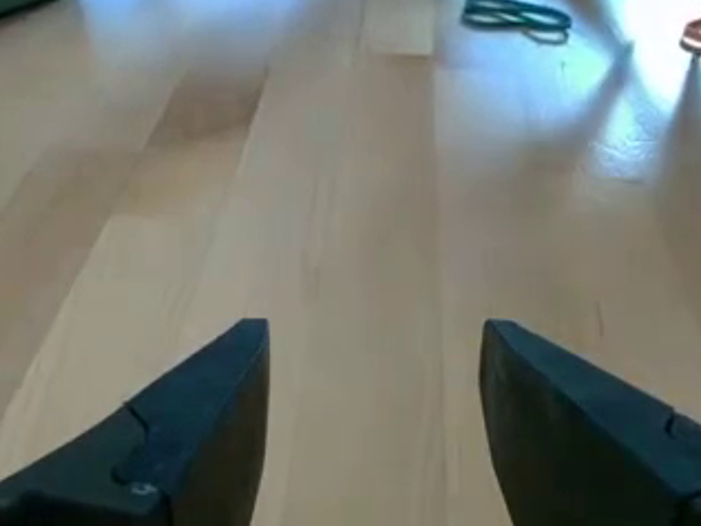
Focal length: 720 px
Let me know the depth of the spot at column 204, row 332. Answer: Approx. 250 mm
From where this photo was taken, how far away is the spot at column 476, row 60? Answer: Approx. 412 mm
The spot at column 553, row 34 is it farther from camera than the spot at column 226, row 222? Answer: Yes
Pick the farther one: the spot at column 485, row 169 or the spot at column 175, row 3. Answer: The spot at column 175, row 3
how far away is the spot at column 359, row 425 from the camera in this shot Answer: Approx. 225 mm
In the actual world, the spot at column 476, row 60 is how far from the spot at column 204, row 332? Answer: Approx. 248 mm
